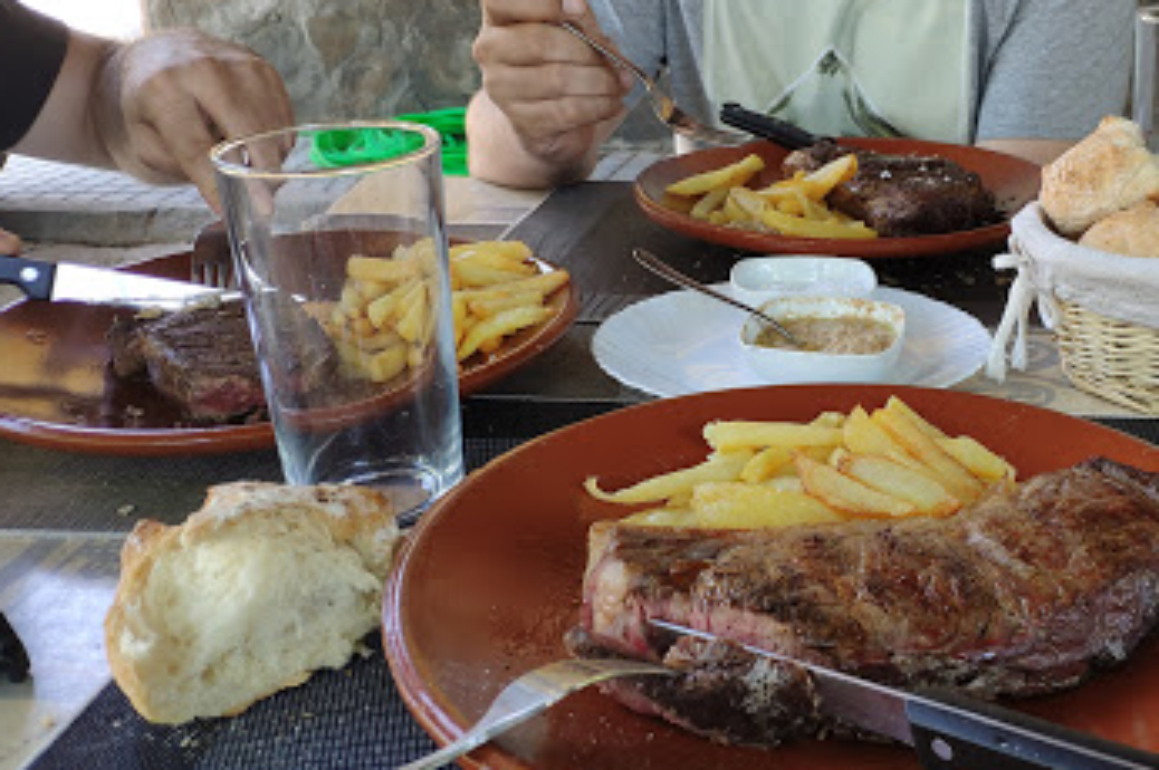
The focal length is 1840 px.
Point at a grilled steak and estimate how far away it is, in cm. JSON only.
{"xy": [906, 600], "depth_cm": 53.3}
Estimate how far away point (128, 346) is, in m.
0.768
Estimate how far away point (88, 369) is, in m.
0.786
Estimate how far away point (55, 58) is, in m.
1.147
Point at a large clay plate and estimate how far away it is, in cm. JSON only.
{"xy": [973, 159], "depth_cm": 116.8}
